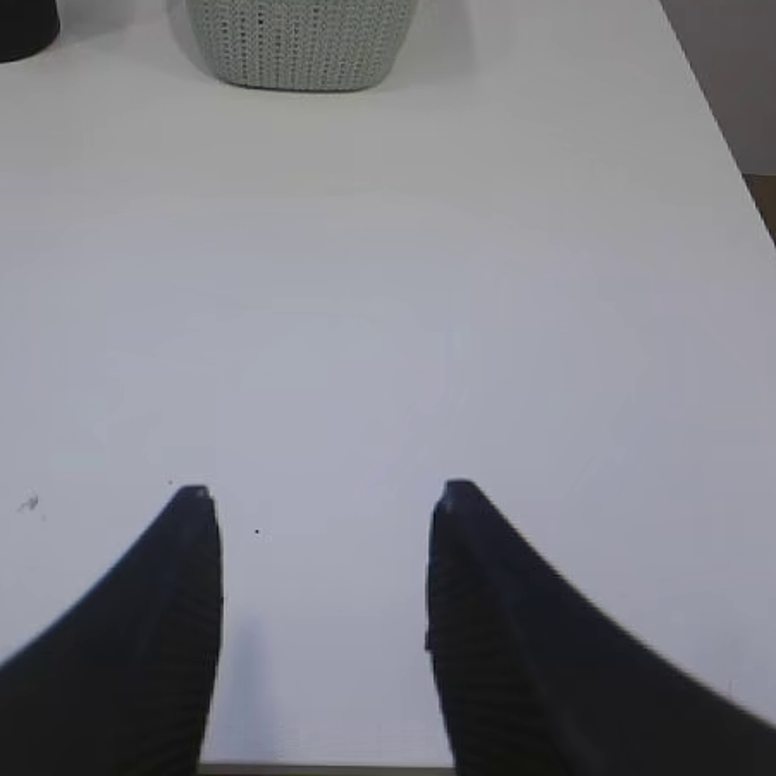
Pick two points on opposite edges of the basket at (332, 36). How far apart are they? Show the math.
Actual span ≈ 13.3 cm
Edge pixels: (191, 20), (410, 20)
Apparent span = 410 - 191 = 219 px
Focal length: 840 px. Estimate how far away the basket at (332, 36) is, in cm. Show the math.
Depth = focal length * actual span / apparent span = 840 * 13.3 / 219 = 51.0 cm
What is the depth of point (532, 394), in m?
0.411
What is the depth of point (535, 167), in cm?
51.9
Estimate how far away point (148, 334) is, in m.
0.414
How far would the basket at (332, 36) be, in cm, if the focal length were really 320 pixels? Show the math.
Depth = focal length * actual span / apparent span = 320 * 13.3 / 219 = 19.4 cm
